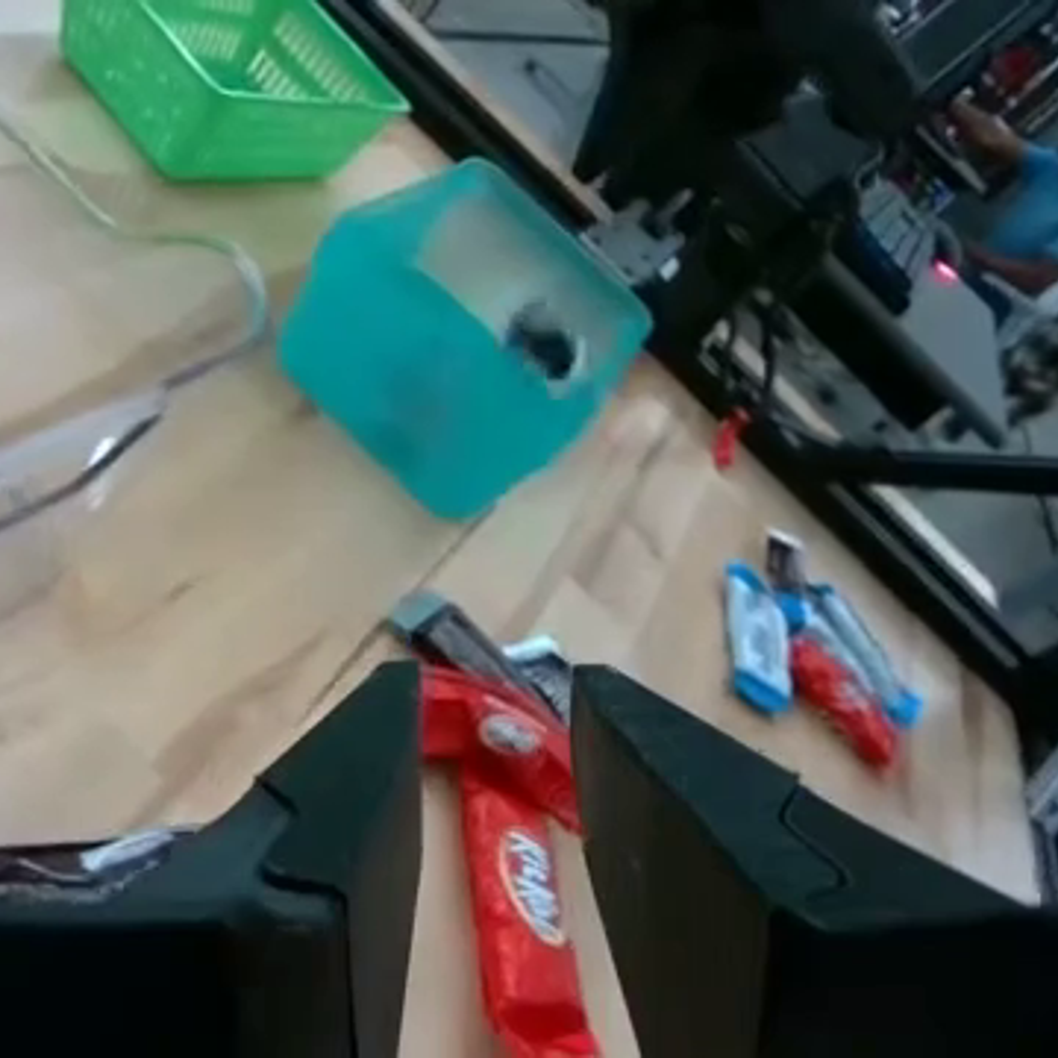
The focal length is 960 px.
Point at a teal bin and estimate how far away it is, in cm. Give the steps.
Position in the image: (468, 327)
Edges: (341, 219), (572, 441)
Size in pixels = √((572 - 341)² + (441 - 219)²) = 320 px
Real size ≈ 11.9 cm
Distance = focal length × real size / size in pixels = 960 × 11.9 / 320 = 35.7 cm
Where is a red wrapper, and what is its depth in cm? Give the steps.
Position in the image: (527, 953)
Edges: (478, 924), (558, 906)
Size in pixels = √((558 - 478)² + (924 - 906)²) = 82 px
Real size ≈ 2.5 cm
Distance = focal length × real size / size in pixels = 960 × 2.5 / 82 = 29.3 cm
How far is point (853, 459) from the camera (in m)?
0.63
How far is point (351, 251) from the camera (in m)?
0.35
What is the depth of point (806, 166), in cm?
57.1
